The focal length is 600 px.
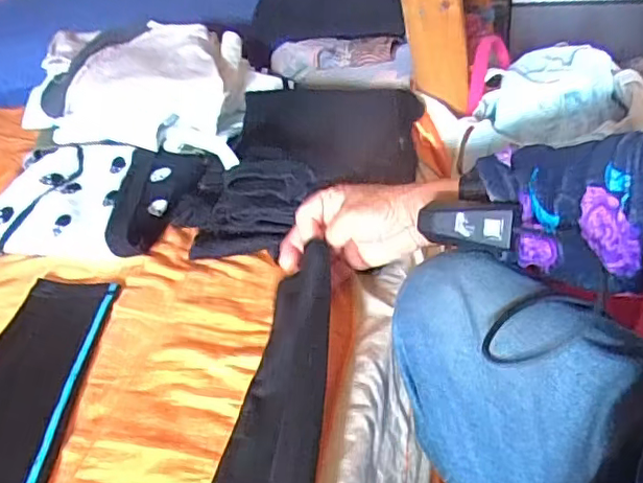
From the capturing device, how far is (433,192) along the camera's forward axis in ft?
1.593

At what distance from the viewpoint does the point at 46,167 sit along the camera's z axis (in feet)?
2.289

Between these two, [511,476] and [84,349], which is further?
[84,349]

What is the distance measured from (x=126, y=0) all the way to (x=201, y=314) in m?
0.788

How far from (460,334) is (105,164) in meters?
0.491

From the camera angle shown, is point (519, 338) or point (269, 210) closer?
point (519, 338)

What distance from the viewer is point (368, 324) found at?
0.537m

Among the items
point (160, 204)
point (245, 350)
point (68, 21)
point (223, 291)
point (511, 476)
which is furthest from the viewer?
point (68, 21)

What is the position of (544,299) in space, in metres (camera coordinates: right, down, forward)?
(0.159, 0.041, 0.420)

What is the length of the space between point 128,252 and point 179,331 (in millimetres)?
128

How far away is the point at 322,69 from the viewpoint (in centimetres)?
80.7

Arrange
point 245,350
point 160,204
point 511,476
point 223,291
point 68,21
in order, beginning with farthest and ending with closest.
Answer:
1. point 68,21
2. point 160,204
3. point 223,291
4. point 245,350
5. point 511,476

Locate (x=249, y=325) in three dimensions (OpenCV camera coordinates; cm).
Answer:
(-6.4, 7.5, 54.3)

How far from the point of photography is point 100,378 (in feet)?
1.678

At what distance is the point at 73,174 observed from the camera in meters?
0.712

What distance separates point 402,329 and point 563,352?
0.120 metres

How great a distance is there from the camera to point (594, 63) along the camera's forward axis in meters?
0.712

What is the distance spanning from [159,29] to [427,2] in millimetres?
339

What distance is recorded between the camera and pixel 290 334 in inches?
18.67

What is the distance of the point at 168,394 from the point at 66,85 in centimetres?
43.5

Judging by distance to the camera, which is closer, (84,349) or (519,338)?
(519,338)

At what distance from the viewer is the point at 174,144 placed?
0.749 metres

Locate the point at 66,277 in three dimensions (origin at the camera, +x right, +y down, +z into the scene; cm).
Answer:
(-26.0, 3.7, 62.9)
